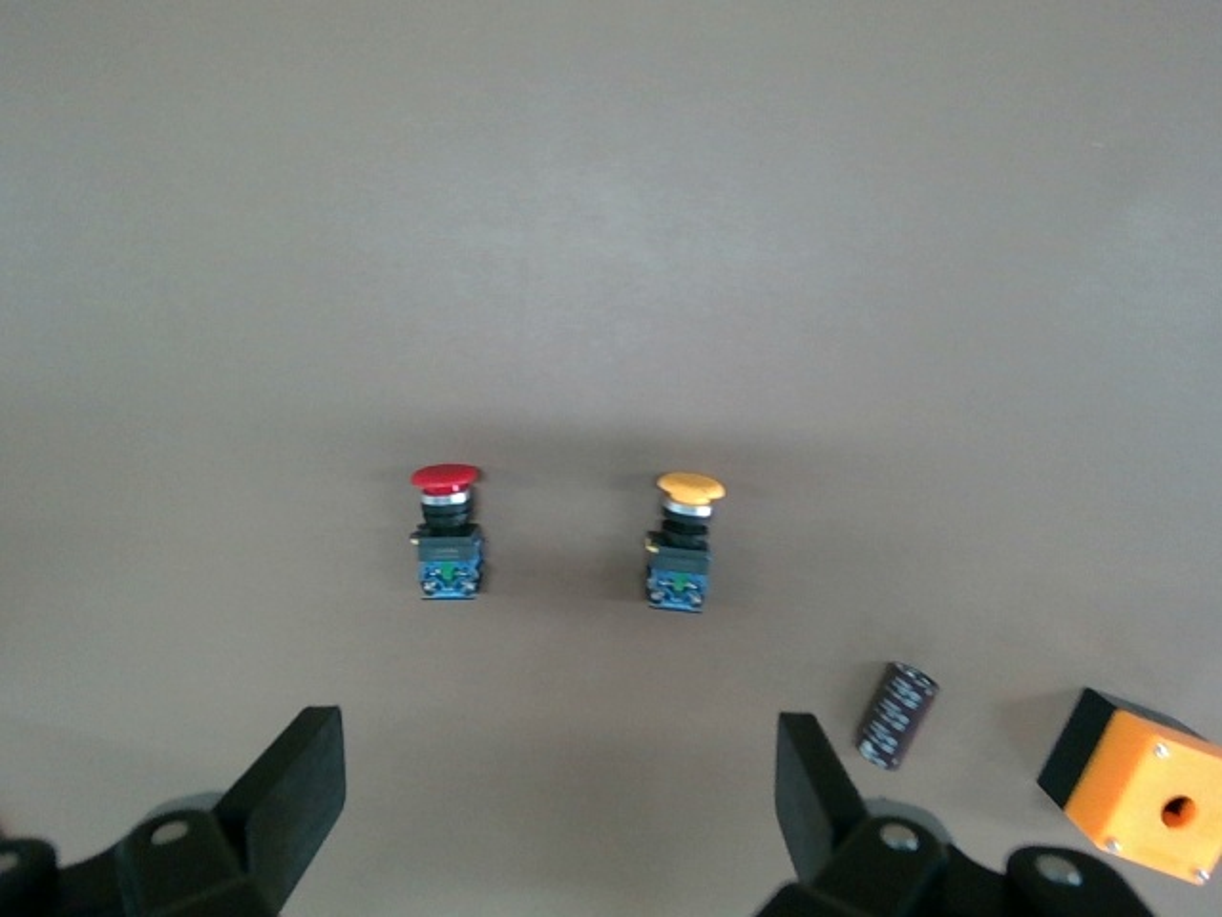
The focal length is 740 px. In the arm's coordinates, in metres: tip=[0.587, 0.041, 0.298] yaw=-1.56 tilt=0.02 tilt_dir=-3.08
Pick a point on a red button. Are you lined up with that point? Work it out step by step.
Red button: at (449, 533)
Spot straight below the gripper: (593, 493)
Error right in the picture ≈ -0.085 m
Error up in the picture ≈ -0.019 m
Picture right, in the arm's axes = (cos(yaw), sin(yaw)) = (cos(-1.56), sin(-1.56)) = (0.011, -1.000)
Picture up, in the arm's axes = (-sin(yaw), cos(yaw)) = (1.000, 0.011)
Move = error right · picture right + error up · picture up = -0.085 · (0.011, -1.000) + (-0.019) · (1.000, 0.011) = (-0.020, 0.085) m
Goal = tip + move = (0.587, 0.041) + (-0.020, 0.085) = (0.567, 0.126) m
Length of the move = √((-0.020)² + 0.085²) = 0.087 m
Lined up (within 0.02 m)? 0.087 ≥ 0.02, so no
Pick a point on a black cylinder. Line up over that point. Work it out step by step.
Black cylinder: at (896, 713)
Spot straight below the gripper: (593, 493)
Error right in the picture ≈ 0.187 m
Error up in the picture ≈ -0.139 m
Picture right, in the arm's axes = (cos(yaw), sin(yaw)) = (cos(-1.56), sin(-1.56)) = (0.011, -1.000)
Picture up, in the arm's axes = (-sin(yaw), cos(yaw)) = (1.000, 0.011)
Move = error right · picture right + error up · picture up = 0.187 · (0.011, -1.000) + (-0.139) · (1.000, 0.011) = (-0.137, -0.189) m
Goal = tip + move = (0.587, 0.041) + (-0.137, -0.189) = (0.450, -0.148) m
Length of the move = √((-0.137)² + (-0.189)²) = 0.233 m
Already lined up (within 0.02 m)? 0.233 ≥ 0.02, so no
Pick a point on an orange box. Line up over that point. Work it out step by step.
Orange box: at (1140, 784)
Spot straight below the gripper: (593, 493)
Error right in the picture ≈ 0.315 m
Error up in the picture ≈ -0.165 m
Picture right, in the arm's axes = (cos(yaw), sin(yaw)) = (cos(-1.56), sin(-1.56)) = (0.011, -1.000)
Picture up, in the arm's axes = (-sin(yaw), cos(yaw)) = (1.000, 0.011)
Move = error right · picture right + error up · picture up = 0.315 · (0.011, -1.000) + (-0.165) · (1.000, 0.011) = (-0.162, -0.317) m
Goal = tip + move = (0.587, 0.041) + (-0.162, -0.317) = (0.425, -0.276) m
Length of the move = √((-0.162)² + (-0.317)²) = 0.356 m
Already lined up (within 0.02 m)? 0.356 ≥ 0.02, so no
